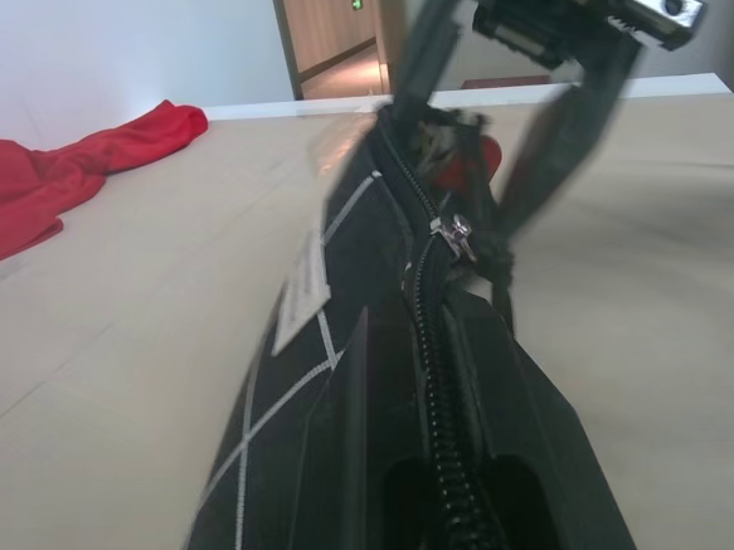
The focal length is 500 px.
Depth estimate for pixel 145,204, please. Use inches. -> It's about 18.2 inches away.
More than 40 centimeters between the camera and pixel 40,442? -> no
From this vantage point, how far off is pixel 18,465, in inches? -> I'd say 8.1 inches.
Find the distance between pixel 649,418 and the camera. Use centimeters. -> Around 16.9 centimeters.
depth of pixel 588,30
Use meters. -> I'd estimate 0.146 meters.
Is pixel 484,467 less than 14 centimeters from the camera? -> yes
